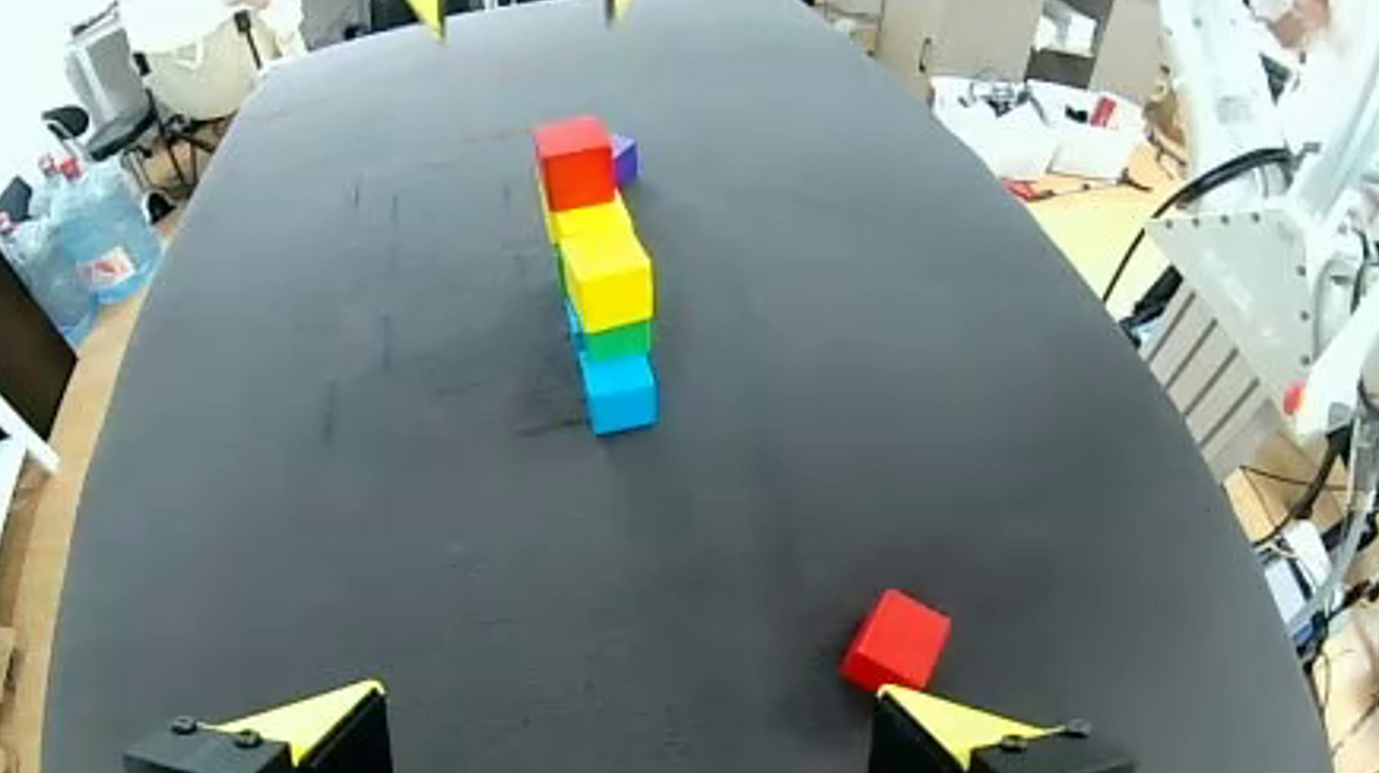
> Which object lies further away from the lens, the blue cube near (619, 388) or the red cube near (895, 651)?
Of the blue cube near (619, 388) and the red cube near (895, 651), the one farther from the camera is the blue cube.
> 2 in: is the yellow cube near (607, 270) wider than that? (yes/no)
no
